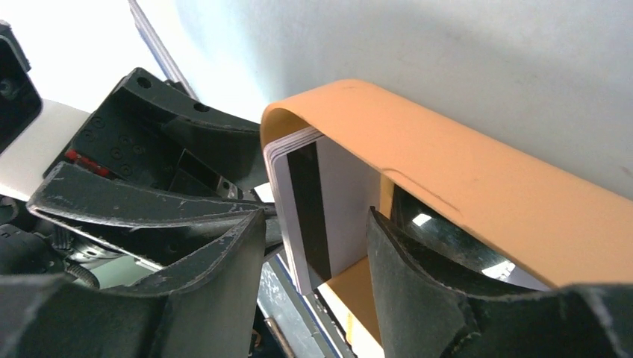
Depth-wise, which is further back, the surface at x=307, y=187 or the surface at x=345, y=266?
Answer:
the surface at x=345, y=266
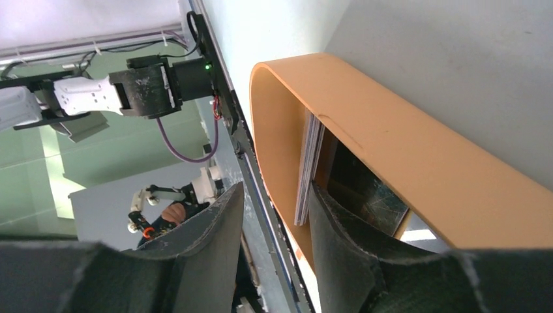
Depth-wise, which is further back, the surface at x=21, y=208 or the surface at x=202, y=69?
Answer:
the surface at x=21, y=208
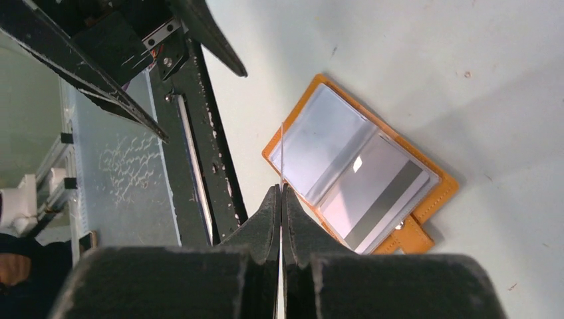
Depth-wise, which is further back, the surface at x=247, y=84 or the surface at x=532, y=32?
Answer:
the surface at x=247, y=84
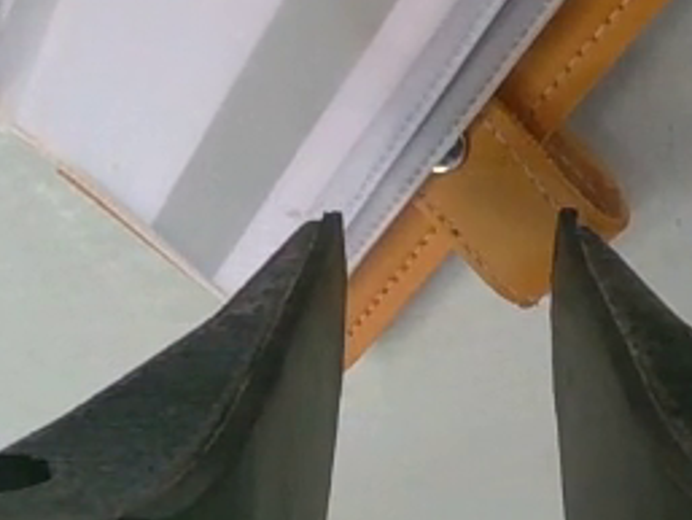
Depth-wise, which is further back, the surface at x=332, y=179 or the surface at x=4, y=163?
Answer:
the surface at x=4, y=163
